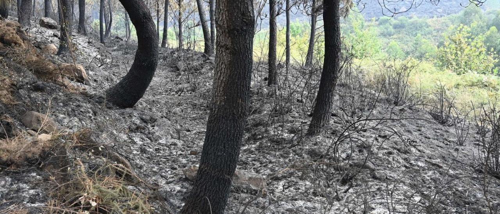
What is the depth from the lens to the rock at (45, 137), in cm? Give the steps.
Opposite edges: (36, 136), (51, 138)
Real size across the view ≈ 12.9 cm
Apparent size = √((51 − 36)² + (138 − 136)²) = 15 px
Focal length ≈ 340 px
Distance = focal length × real size ÷ apparent size = 340 × 12.9 ÷ 15 = 292.4 cm
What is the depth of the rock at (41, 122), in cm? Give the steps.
Opposite edges: (21, 117), (57, 127)
Real size across the view ≈ 36.4 cm
Apparent size = √((57 − 21)² + (127 − 117)²) = 37 px
Distance = focal length × real size ÷ apparent size = 340 × 36.4 ÷ 37 = 334.5 cm
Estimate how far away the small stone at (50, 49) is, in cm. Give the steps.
Opposite edges: (42, 49), (57, 49)
Real size across the view ≈ 31.5 cm
Apparent size = 57 − 42 = 15 px
Distance = focal length × real size ÷ apparent size = 340 × 31.5 ÷ 15 = 714.0 cm
